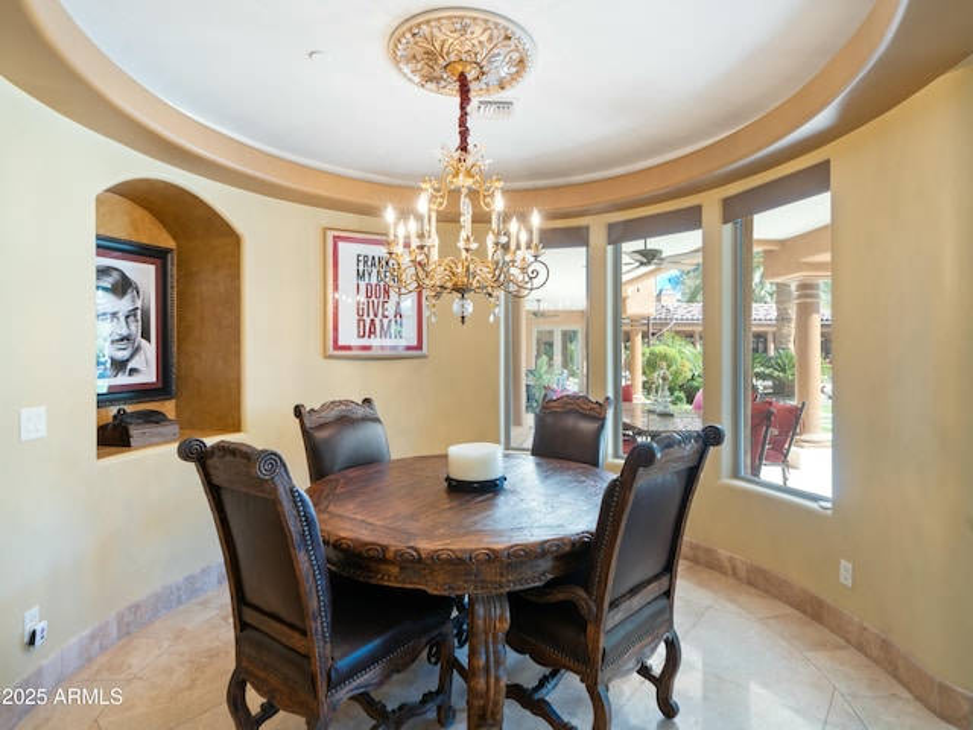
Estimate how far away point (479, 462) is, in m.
2.240
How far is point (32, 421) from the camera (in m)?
2.137
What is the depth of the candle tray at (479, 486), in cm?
223.4
